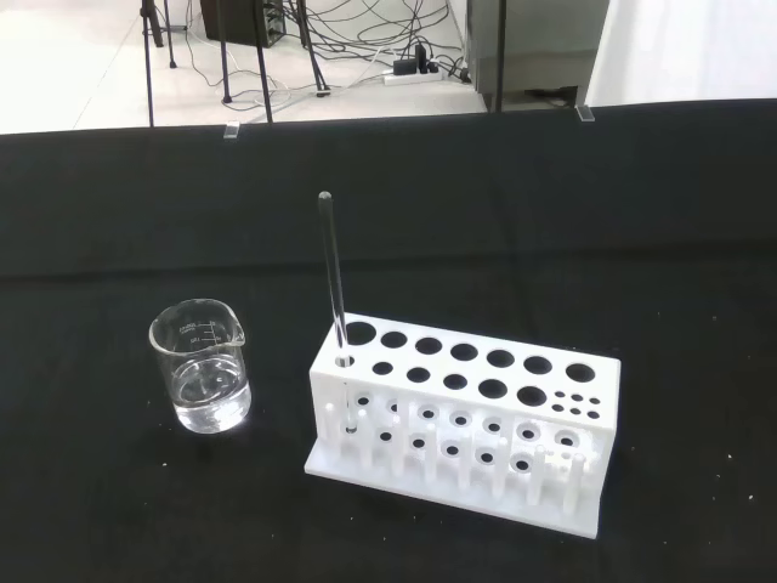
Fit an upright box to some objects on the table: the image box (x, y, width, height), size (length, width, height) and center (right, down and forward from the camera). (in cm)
- white test tube rack: [305, 313, 315, 225], [22.4, 9.7, 8.9], [5.5, 10.1, 58.0] cm
- clear glass beaker: [149, 299, 102, 135], [6.9, 6.8, 9.9], [-15.4, 6.4, 62.4] cm

